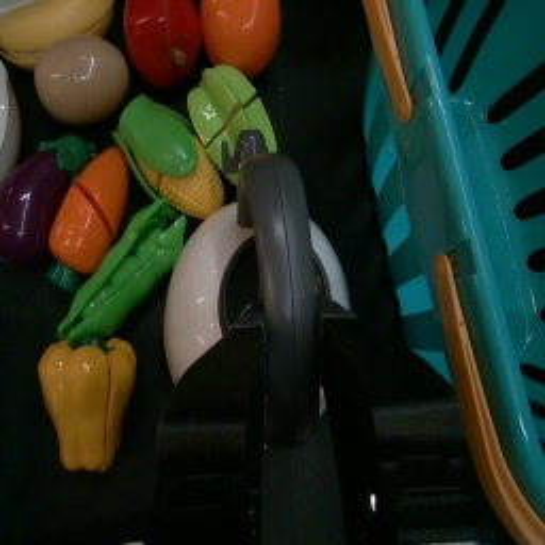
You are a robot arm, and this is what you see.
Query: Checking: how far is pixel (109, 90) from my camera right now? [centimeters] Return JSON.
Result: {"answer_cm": 22.3}
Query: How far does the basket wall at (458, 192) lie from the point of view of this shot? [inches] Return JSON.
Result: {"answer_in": 4.7}
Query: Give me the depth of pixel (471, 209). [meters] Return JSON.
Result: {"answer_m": 0.118}
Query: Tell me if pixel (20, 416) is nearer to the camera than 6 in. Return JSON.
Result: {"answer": false}
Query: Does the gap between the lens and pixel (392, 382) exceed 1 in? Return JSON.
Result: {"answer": true}
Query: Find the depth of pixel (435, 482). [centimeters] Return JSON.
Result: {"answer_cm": 6.9}
